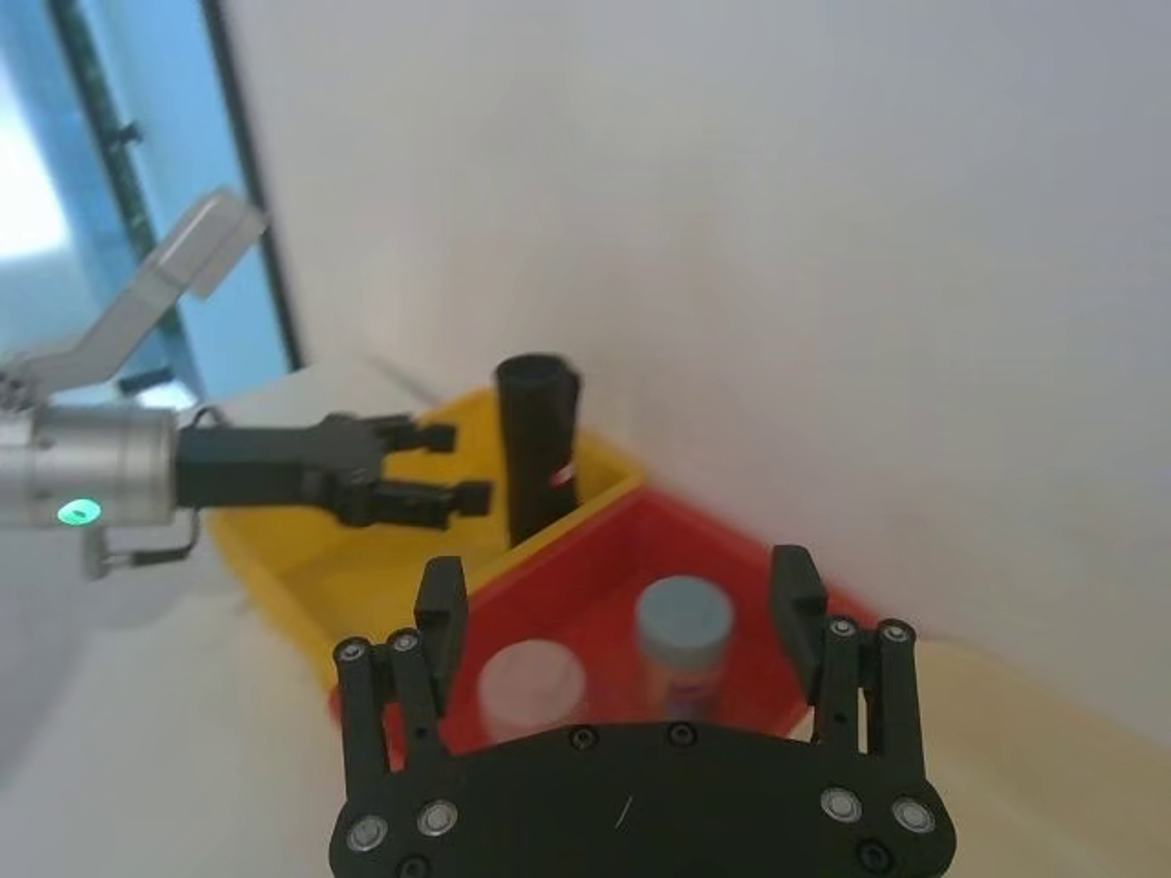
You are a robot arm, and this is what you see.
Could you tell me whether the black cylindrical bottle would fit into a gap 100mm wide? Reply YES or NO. YES
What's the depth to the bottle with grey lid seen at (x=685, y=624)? around 368mm
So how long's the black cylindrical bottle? around 111mm
